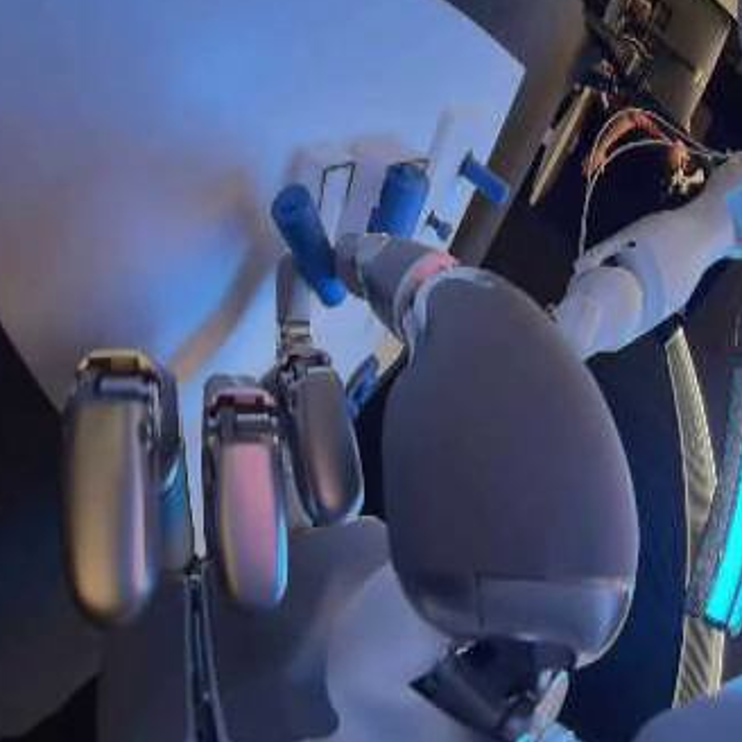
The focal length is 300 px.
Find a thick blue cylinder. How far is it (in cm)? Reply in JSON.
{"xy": [403, 193], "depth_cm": 13.2}
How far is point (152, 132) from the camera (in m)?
0.065
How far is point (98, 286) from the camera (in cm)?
7.4
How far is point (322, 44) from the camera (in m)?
0.088
